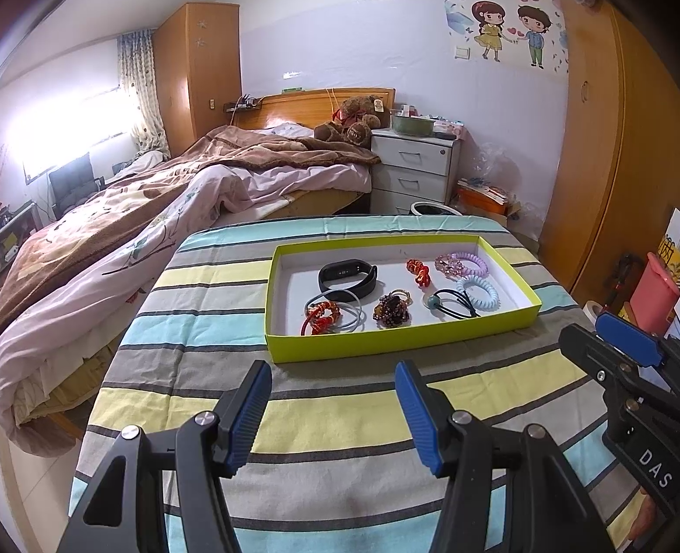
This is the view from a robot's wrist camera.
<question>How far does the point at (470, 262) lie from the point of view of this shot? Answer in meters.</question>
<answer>0.344 meters</answer>
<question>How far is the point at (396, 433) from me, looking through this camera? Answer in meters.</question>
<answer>0.167 meters</answer>
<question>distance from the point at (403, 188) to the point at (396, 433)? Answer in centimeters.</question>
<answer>125.1 centimeters</answer>
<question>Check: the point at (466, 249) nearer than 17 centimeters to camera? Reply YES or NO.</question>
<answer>NO</answer>
